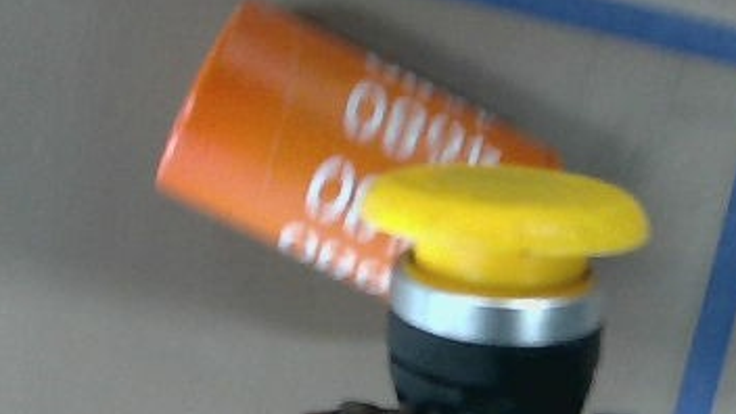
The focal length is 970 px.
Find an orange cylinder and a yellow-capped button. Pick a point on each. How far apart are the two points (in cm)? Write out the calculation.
Orange cylinder: at (295, 113), depth: about 19.9 cm
Yellow-capped button: at (494, 228), depth: about 13.5 cm
Gap across the image: about 3.9 cm
Depth gap = 19.9 - 13.5 = 6.4 cm
Distance = sqrt(gap across the image^2 + depth gap^2) = sqrt(3.9^2 + 6.4^2) = 7.5 cm
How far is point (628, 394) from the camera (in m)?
0.26
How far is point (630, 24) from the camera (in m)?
0.25
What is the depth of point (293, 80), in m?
0.20
